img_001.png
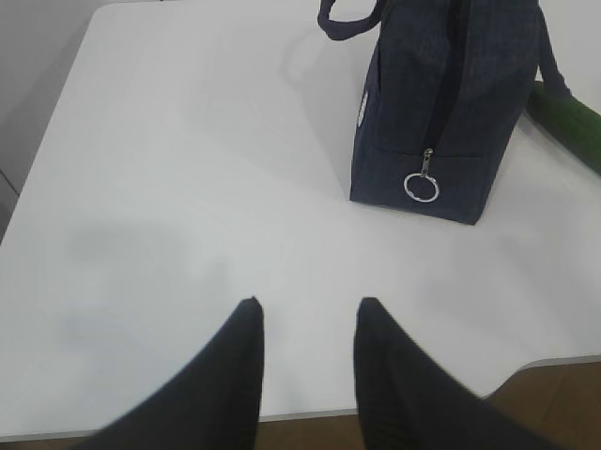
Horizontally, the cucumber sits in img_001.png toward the right.
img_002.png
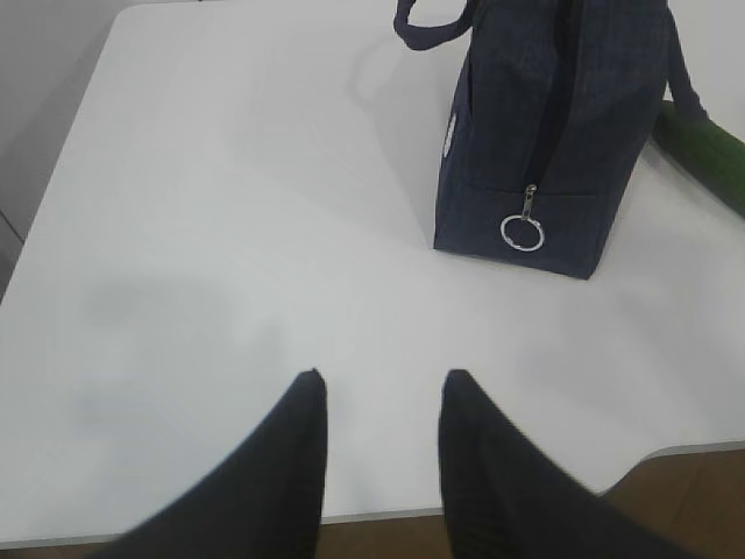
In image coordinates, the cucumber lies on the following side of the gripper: right.
